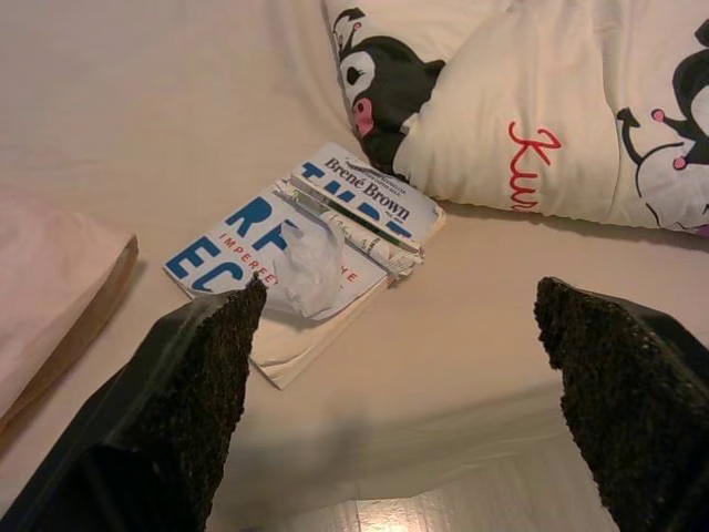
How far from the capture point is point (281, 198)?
1.350ft

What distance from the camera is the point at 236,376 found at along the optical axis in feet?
0.301

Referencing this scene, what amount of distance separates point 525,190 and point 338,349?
20.3cm

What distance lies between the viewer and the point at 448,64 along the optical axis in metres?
0.413

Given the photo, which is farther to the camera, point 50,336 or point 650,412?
point 50,336

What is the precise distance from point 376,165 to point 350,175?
2.9cm

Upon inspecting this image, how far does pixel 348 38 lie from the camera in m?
0.483

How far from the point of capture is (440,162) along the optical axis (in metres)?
0.376

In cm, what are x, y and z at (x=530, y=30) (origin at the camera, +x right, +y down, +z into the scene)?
(15.7, -21.2, 40.8)

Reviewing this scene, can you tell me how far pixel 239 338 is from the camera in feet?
0.312

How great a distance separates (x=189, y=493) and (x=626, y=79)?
17.15 inches

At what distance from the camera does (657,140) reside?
1.152 feet

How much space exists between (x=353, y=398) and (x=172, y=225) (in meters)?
0.221

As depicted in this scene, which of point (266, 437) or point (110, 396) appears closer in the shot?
point (110, 396)

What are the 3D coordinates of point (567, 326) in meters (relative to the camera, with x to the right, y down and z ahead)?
(0.045, 0.014, 0.096)

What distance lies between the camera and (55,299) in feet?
0.933

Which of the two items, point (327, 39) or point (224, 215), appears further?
point (327, 39)

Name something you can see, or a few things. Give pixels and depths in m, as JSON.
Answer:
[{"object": "crumpled tissue", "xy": [309, 261], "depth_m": 0.366}, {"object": "book", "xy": [367, 211], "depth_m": 0.401}]
